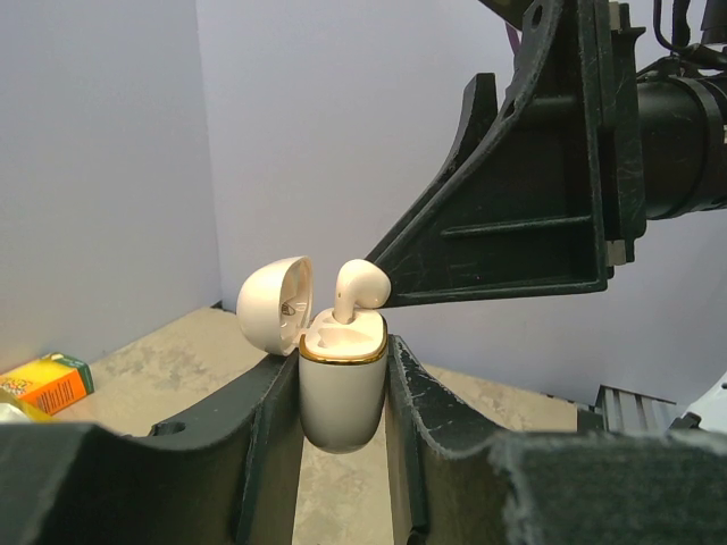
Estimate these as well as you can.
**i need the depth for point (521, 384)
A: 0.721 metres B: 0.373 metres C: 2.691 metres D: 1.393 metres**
A

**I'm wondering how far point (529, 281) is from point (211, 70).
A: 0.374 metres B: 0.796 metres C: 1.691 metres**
B

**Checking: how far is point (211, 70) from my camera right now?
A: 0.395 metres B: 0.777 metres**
B

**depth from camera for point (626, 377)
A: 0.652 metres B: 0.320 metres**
A

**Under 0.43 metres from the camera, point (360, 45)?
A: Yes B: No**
B

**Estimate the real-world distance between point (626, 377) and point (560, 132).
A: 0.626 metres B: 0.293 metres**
A

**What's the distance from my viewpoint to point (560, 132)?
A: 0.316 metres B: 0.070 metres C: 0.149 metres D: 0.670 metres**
C

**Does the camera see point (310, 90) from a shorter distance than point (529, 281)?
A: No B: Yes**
A

